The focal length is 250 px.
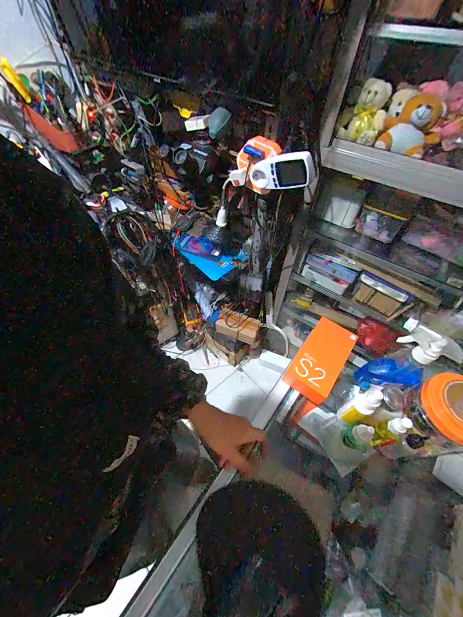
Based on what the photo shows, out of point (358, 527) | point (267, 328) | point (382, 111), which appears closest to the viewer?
point (358, 527)

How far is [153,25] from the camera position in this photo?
2.081 feet

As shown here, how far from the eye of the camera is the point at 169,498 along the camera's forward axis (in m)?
0.419

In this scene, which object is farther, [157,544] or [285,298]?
[285,298]

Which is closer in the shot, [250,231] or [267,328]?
[250,231]

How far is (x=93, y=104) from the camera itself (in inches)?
37.79

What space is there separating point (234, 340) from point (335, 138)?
0.919 metres

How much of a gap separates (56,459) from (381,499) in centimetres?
70.3

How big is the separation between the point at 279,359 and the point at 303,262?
24.84 inches

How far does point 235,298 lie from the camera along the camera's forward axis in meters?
1.341

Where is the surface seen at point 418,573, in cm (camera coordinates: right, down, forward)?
(39.3, 55.7, 53.3)

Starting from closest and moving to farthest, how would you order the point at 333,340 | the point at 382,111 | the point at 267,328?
1. the point at 333,340
2. the point at 382,111
3. the point at 267,328

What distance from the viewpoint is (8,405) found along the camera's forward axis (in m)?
0.381

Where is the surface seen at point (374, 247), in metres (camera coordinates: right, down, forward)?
(0.540, -0.228, 0.955)

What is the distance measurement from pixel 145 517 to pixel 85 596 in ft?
0.329

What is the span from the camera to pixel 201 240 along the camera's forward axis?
3.418 feet

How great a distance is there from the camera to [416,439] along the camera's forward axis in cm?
42.1

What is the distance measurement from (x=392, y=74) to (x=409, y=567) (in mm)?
1206

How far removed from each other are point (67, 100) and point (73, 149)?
214 mm

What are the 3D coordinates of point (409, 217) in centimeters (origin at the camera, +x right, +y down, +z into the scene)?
(57.0, -29.2, 81.2)

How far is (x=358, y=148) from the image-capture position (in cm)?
68.4

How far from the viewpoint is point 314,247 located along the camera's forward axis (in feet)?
3.331

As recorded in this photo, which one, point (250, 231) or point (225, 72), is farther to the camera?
point (250, 231)
